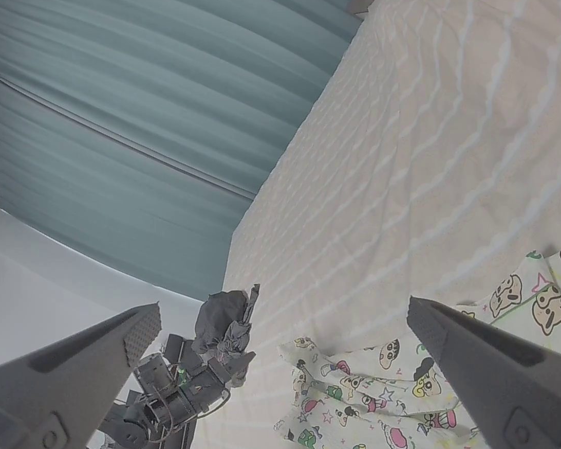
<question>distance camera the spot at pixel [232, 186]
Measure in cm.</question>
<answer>190.1 cm</answer>
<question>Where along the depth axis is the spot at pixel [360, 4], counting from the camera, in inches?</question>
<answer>39.4 in</answer>
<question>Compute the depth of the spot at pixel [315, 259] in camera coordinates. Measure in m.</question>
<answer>0.710 m</answer>
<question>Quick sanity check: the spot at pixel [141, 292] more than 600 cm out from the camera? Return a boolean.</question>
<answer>false</answer>
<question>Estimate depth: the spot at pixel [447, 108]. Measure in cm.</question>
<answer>39.7 cm</answer>
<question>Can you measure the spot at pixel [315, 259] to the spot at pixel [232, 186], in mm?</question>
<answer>1321 mm</answer>
